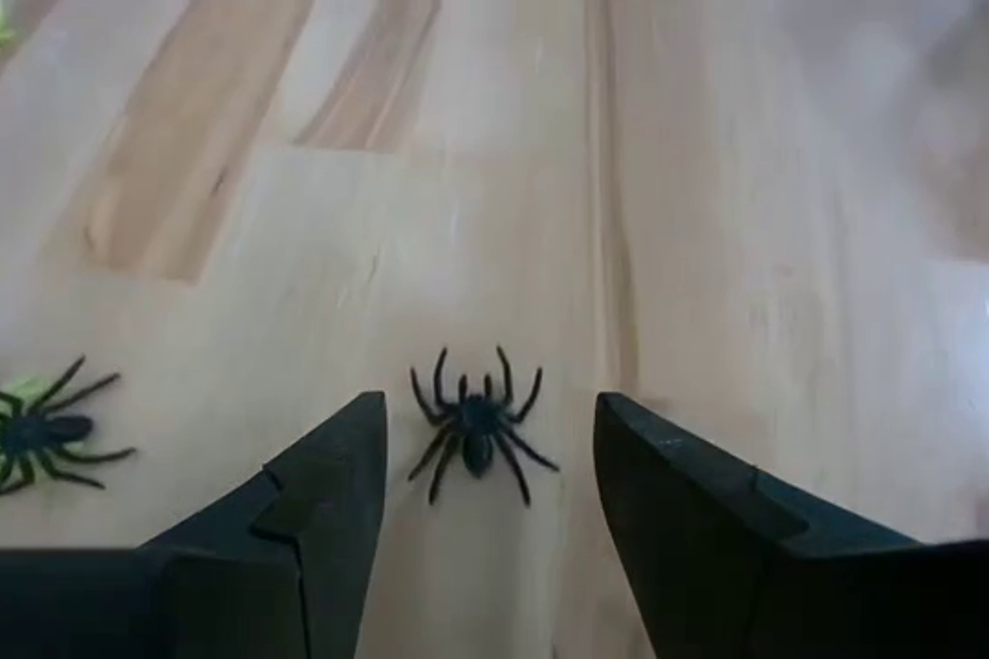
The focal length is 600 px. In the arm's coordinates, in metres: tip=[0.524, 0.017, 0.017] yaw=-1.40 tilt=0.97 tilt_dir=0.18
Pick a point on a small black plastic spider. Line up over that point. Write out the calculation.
Small black plastic spider: pixel (477, 421)
Where the gripper would land: (499, 452)
Offset right in the image ≈ -0.004 m
Offset up in the image ≈ 0.006 m
Image right, in the arm's axes = (cos(yaw), sin(yaw)) = (cos(-1.40), sin(-1.40)) = (0.170, -0.985)
Image up, in the arm's axes = (-sin(yaw), cos(yaw)) = (0.985, 0.170)
Move = offset right × image right + offset up × image up = -0.004 × (0.170, -0.985) + 0.006 × (0.985, 0.170) = (0.005, 0.005) m
Target = tip + move = (0.524, 0.017) + (0.005, 0.005) = (0.529, 0.022) m
Length of the move = √(0.005² + 0.005²) = 0.007 m
Lined up before the move (within 0.02 m)? 0.007 < 0.02, so yes
